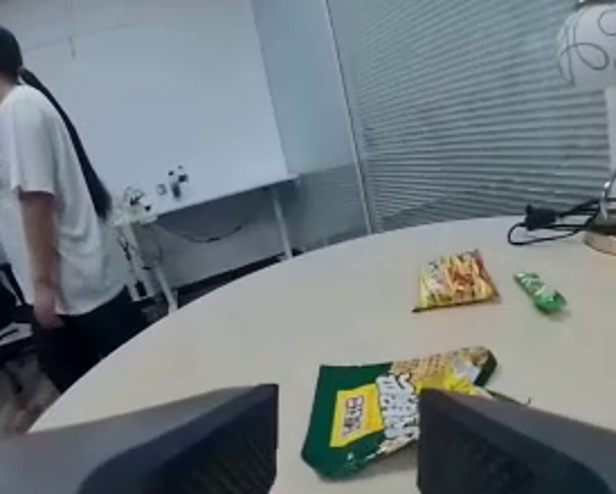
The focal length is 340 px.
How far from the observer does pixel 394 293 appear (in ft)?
1.522

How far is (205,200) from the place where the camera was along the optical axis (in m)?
2.269

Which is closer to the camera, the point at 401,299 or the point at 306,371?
the point at 306,371

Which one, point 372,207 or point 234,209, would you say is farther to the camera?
point 234,209

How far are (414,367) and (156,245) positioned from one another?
7.669ft

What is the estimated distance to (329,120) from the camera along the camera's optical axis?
1623mm

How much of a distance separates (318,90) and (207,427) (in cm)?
176.7

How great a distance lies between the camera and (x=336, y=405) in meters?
0.277

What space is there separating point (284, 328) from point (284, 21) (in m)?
1.910

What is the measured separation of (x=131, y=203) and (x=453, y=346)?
88.66 inches

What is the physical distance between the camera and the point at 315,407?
28.0cm

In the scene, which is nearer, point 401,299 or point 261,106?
point 401,299

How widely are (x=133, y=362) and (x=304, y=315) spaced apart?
0.242m

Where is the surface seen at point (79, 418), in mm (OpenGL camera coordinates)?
(-254, -190, -324)

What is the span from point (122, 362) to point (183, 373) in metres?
0.117

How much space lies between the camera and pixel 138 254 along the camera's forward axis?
225.1 centimetres

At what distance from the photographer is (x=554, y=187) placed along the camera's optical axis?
670mm

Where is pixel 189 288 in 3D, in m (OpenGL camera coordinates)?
(-0.889, -0.316, -2.517)

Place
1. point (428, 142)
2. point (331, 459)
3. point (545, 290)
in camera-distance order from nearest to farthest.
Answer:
1. point (331, 459)
2. point (545, 290)
3. point (428, 142)

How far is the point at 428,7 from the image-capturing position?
0.826 meters

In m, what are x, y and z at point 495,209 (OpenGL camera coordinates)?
(0.526, 0.101, -0.863)

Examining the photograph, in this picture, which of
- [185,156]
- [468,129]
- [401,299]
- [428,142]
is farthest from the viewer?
[185,156]

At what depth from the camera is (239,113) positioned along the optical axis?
2321 millimetres
